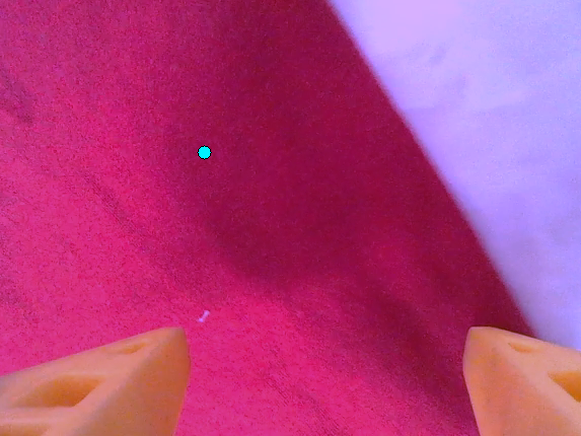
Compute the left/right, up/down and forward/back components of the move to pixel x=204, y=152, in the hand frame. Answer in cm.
left: 3.5 centimeters / up: 3.4 centimeters / forward: 4.0 centimeters
